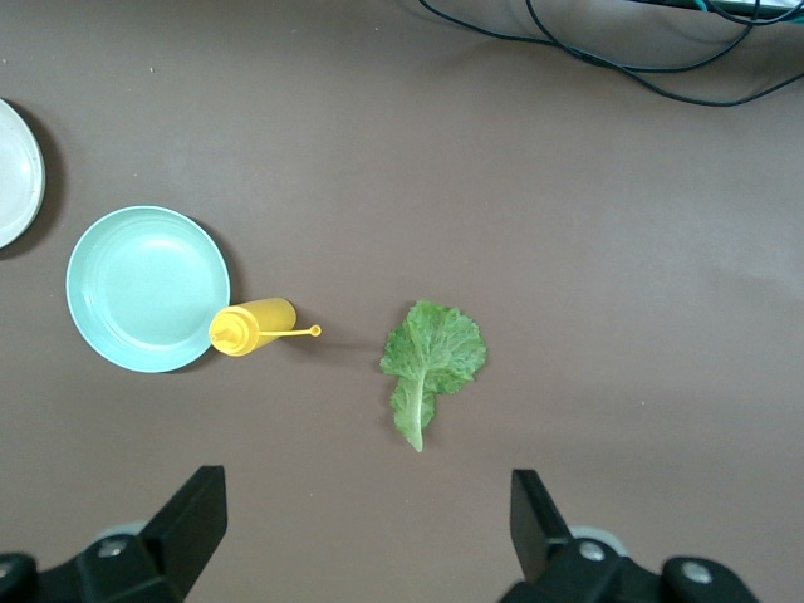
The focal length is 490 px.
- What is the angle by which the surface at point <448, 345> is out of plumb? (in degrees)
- around 78 deg
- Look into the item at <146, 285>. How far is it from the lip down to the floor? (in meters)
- around 0.017 m
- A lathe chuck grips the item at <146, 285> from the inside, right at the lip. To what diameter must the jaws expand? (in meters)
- around 0.181 m
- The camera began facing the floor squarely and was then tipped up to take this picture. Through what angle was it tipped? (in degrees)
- around 5 deg
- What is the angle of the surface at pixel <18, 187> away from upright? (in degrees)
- around 87 deg
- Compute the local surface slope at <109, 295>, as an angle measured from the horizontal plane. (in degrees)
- around 6 deg
